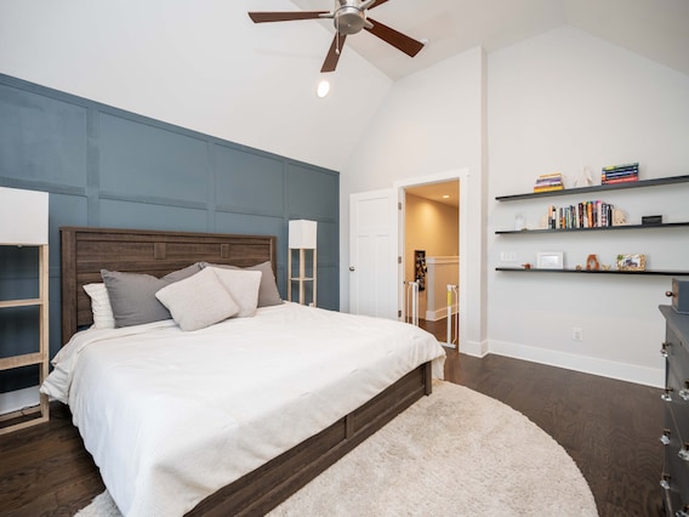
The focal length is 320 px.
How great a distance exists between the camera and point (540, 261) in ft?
11.0

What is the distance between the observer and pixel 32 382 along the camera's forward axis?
251 cm

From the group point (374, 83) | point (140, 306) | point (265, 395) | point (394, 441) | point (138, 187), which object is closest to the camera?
point (265, 395)

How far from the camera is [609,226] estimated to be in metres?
2.87

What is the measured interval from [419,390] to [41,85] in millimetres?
3815

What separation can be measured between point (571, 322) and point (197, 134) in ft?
14.5

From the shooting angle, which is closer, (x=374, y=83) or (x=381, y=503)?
(x=381, y=503)

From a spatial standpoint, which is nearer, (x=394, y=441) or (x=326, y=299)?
(x=394, y=441)

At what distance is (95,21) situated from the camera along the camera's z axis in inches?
94.9

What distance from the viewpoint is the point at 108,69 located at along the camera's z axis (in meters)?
2.66

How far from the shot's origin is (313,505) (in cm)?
149

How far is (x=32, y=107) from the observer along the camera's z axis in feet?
8.12

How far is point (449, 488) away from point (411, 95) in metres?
4.28

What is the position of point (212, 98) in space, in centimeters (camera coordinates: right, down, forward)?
(-135, -164, 328)

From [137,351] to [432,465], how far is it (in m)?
1.82

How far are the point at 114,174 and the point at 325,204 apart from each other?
2.70 meters

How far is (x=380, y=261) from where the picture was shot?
14.9 ft

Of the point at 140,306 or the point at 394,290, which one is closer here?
the point at 140,306

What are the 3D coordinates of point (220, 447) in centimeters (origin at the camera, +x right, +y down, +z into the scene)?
(-48, 73, 123)

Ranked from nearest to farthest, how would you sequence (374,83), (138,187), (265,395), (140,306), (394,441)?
(265,395) → (394,441) → (140,306) → (138,187) → (374,83)

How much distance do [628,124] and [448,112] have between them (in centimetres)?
176

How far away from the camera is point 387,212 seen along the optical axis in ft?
14.6

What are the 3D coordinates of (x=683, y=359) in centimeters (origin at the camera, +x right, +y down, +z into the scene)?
(119, 36, 109)
